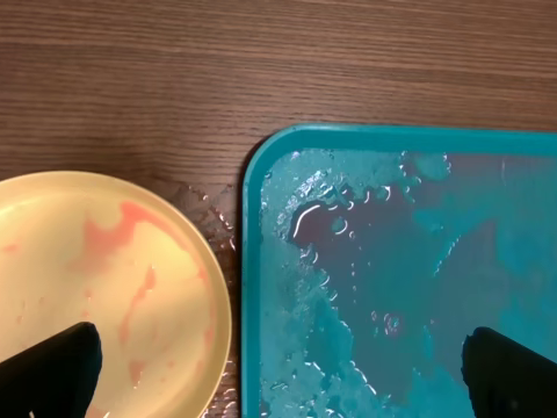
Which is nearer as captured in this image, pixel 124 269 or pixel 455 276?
pixel 124 269

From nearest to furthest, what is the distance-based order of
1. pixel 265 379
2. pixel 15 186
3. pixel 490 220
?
pixel 15 186 < pixel 265 379 < pixel 490 220

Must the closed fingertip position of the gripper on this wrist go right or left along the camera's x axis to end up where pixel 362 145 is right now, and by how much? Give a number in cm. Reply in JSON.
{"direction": "right", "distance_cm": 6.1}

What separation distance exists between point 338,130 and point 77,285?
199 millimetres

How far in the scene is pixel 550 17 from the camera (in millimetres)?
311

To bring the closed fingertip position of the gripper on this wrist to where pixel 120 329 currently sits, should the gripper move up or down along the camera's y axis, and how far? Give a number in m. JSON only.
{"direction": "down", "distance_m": 0.043}

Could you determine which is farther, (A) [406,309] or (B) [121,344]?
(A) [406,309]

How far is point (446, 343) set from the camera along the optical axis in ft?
0.969

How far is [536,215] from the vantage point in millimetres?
309

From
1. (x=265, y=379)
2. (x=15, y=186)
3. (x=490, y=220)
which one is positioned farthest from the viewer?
(x=490, y=220)

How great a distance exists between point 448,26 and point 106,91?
0.259 metres

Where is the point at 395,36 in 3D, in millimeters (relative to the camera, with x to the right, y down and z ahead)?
(89, -131, 284)

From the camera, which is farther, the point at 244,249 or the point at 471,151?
the point at 471,151

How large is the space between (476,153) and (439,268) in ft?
0.316

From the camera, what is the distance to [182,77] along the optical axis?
25.5 cm

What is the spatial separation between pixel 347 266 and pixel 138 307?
0.482 feet

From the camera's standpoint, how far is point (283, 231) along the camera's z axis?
0.881 ft

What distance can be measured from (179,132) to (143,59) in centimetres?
5.3

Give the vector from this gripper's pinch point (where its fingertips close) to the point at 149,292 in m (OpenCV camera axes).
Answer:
(-0.084, 0.019, 0.148)

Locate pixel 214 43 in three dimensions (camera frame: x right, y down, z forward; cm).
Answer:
(-4.4, -11.4, 25.9)

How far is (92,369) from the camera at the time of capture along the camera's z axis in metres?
0.093

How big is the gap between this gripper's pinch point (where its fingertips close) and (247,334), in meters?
0.175

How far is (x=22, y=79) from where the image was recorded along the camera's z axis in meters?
0.237

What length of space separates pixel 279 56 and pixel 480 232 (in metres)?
0.209

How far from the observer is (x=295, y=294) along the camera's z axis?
0.271m

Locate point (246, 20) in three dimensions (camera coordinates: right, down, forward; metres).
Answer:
(-0.022, -0.132, 0.263)

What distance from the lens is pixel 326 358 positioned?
0.908 ft
